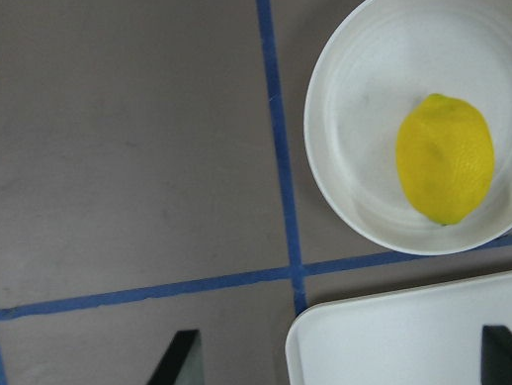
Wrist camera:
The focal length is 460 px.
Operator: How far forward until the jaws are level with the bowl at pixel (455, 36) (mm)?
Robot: 196
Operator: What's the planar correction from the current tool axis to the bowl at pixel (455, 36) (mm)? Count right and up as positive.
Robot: (99, 137)
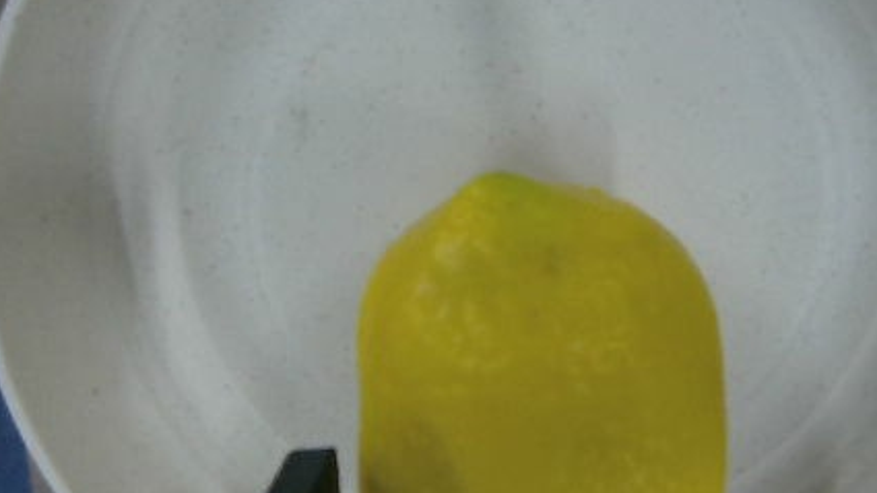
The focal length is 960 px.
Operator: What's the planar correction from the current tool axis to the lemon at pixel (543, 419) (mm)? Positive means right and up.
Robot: (-13, 18)
